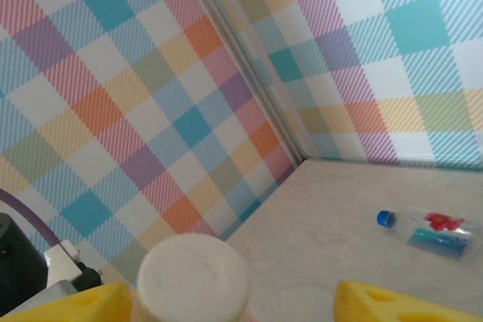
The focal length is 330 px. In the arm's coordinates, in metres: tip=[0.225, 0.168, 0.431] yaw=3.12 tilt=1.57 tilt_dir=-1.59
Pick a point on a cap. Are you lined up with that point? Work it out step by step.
Cap: at (194, 282)
Spot straight below the gripper: (232, 298)
Gap right in the picture: about -0.003 m
Gap up in the picture: about -0.006 m (measured in the arm's xy plane; from this camera angle, the point appears above the landing spot)
Picture right, in the arm's axes = (cos(yaw), sin(yaw)) = (cos(3.12), sin(3.12)) = (-1.000, 0.022)
Picture up, in the arm's axes = (-sin(yaw), cos(yaw)) = (-0.022, -1.000)
Move = gap right * picture right + gap up * picture up = -0.003 * (-1.000, 0.022) + (-0.006) * (-0.022, -1.000) = (0.003, 0.006) m
Target = tip + move = (0.225, 0.168) + (0.003, 0.006) = (0.228, 0.174) m
Distance to move = sqrt(0.003^2 + 0.006^2) = 0.007 m
Lined up (within 0.02 m)? 0.007 < 0.02, so yes
